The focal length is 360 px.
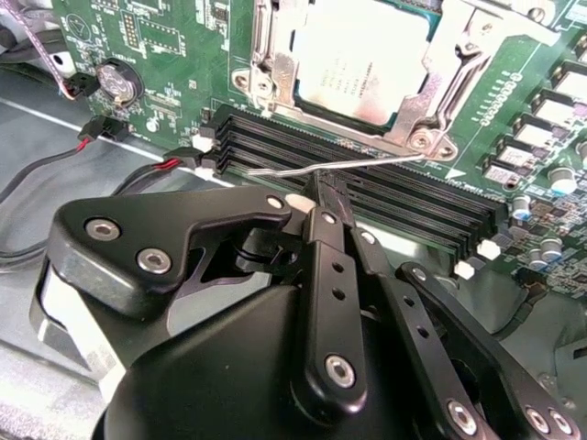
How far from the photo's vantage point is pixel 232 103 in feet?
0.568

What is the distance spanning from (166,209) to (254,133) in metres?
0.095

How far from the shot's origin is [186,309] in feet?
0.539

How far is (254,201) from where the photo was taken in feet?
0.366

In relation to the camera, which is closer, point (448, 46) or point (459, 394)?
point (459, 394)

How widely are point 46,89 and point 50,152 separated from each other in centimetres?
5.4

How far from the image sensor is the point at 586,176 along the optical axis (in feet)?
0.463

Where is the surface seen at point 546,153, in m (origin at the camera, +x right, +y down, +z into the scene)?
(0.098, -0.025, 0.139)

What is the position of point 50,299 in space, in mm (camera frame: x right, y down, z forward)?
(-52, 17, 77)

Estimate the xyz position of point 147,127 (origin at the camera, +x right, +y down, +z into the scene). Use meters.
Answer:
(-0.084, -0.052, 0.208)

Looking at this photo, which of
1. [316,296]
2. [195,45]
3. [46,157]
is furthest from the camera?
[46,157]

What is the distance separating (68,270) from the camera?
71 millimetres

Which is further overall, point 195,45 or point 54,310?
point 195,45

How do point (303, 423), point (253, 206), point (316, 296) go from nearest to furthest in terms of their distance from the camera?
point (303, 423) → point (316, 296) → point (253, 206)

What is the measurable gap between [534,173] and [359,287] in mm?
96

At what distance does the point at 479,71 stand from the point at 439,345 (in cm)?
9.3

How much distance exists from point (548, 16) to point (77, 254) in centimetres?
14.1

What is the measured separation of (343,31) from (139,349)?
0.115 meters

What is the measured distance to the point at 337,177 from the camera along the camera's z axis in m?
0.179

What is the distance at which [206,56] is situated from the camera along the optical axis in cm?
15.9

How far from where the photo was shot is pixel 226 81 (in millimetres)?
165

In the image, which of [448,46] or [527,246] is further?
[527,246]

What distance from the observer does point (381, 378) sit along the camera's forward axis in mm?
78
